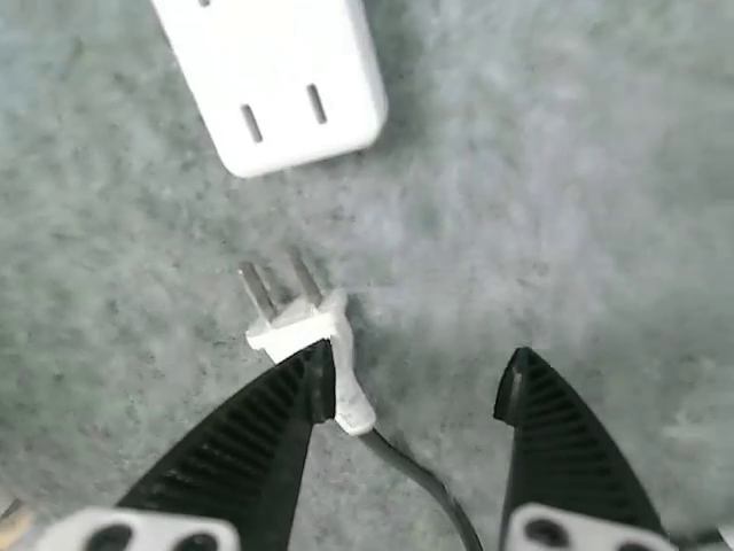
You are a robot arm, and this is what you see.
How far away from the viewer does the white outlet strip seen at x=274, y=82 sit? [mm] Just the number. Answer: 94
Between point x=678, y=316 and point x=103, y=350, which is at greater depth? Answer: point x=103, y=350
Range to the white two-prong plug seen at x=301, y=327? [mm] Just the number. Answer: 133
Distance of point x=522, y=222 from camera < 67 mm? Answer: no
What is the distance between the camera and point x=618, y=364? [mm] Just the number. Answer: 137
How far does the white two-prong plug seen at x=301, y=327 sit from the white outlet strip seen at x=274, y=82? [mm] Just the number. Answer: 62
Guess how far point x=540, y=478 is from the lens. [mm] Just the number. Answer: 86
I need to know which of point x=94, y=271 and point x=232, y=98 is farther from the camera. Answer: point x=94, y=271
